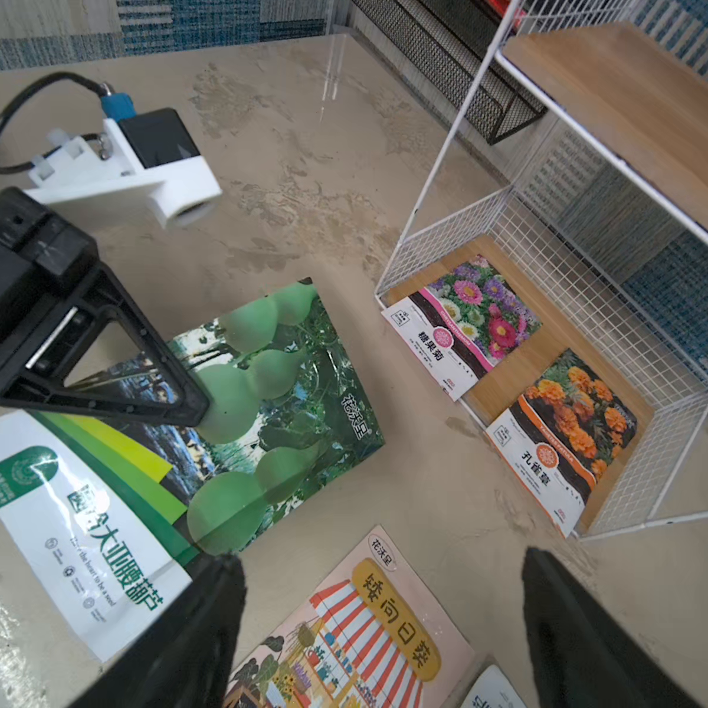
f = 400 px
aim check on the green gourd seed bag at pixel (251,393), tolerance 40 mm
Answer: No
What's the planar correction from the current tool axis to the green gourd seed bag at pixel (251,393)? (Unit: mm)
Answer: 75 left / 31 down
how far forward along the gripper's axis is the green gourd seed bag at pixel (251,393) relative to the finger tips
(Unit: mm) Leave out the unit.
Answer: 125
